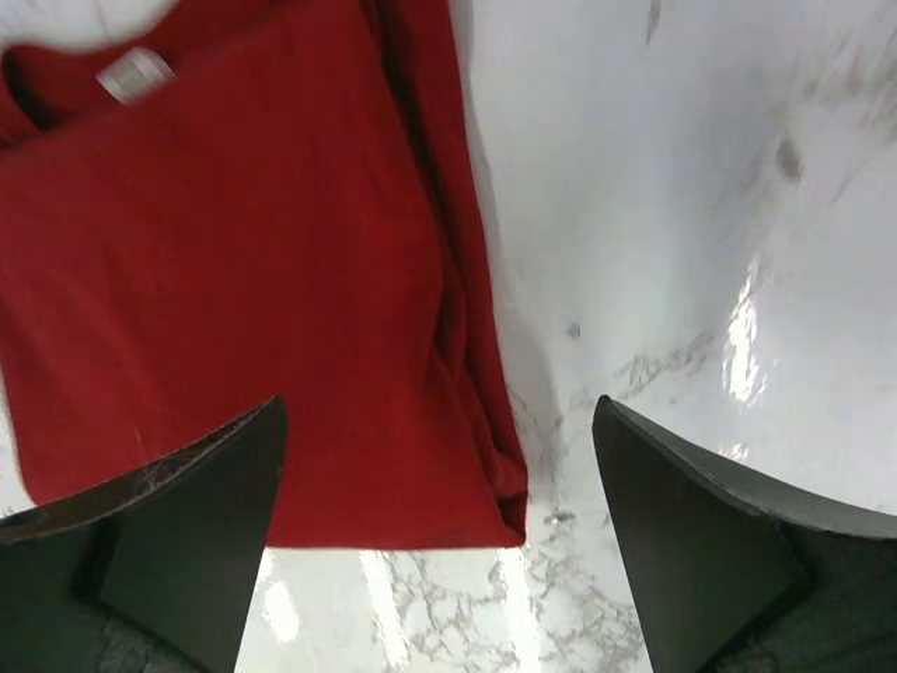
is the white tag near (142, 69) within 30 cm of the gripper fingertips, measured straight-line? Reply YES or NO. YES
In the frame, which way do you look from the red cloth near (234, 239) to find the white tag near (142, 69): down or up? up
For the red cloth near (234, 239) to come in line with the fixed gripper, does it have to move right? Reply YES or NO. YES
Can you tell me whether moving the gripper 5 cm forward would leave its fingertips short of the red cloth near (234, 239)? Reply YES or NO. YES
